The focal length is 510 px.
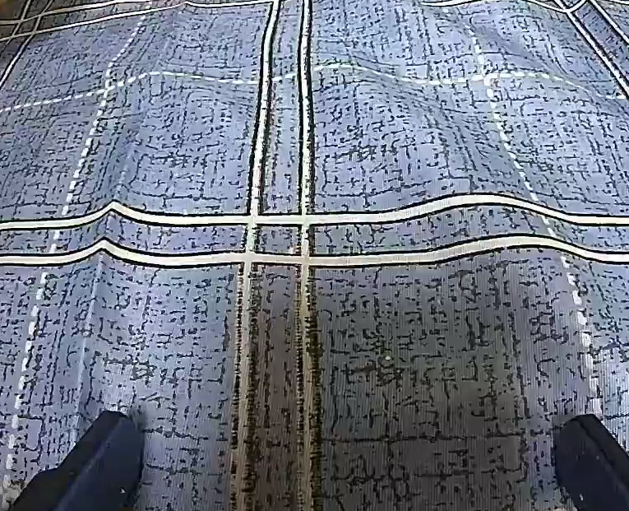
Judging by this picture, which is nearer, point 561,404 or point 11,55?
point 561,404

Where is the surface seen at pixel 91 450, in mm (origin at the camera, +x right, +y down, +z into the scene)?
(-45, 38, 88)

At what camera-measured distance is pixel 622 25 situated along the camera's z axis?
19.3 cm

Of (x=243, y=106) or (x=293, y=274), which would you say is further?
(x=243, y=106)

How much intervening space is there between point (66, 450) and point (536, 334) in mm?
122

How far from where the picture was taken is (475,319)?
12.4 centimetres

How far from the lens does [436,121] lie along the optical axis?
16.3 cm

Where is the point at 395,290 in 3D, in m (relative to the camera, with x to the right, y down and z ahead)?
(0.021, 0.009, 0.131)

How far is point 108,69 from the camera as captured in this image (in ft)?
0.66

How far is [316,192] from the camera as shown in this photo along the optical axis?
153 mm

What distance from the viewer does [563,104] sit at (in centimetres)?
16.8

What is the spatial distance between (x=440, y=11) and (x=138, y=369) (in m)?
0.20

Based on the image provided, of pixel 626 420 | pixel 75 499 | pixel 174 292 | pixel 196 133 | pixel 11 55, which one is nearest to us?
pixel 75 499

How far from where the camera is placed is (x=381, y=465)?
10.6cm

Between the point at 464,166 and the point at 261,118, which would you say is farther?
the point at 261,118

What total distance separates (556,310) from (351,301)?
5.3 centimetres

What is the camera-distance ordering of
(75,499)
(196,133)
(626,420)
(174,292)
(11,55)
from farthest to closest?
1. (11,55)
2. (196,133)
3. (174,292)
4. (626,420)
5. (75,499)

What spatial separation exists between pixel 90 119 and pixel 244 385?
5.06 inches

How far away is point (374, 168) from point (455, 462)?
0.295ft

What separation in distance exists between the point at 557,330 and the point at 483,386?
0.077ft

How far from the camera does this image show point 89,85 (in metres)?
0.20

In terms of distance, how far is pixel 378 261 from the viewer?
0.14 m

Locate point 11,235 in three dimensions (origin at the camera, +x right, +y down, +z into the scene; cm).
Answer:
(-10.4, -0.7, 15.0)
